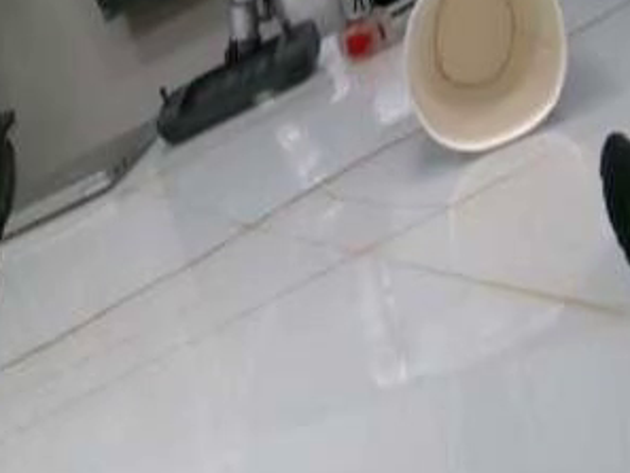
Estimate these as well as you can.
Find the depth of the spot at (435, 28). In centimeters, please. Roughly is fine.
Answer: 48
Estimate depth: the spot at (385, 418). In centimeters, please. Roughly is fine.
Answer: 27
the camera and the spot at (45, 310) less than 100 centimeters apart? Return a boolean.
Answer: true
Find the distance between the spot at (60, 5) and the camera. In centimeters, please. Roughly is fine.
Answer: 275
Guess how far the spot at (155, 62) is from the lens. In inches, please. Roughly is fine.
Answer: 110
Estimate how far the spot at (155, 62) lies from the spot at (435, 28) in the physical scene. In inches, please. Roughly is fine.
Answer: 98
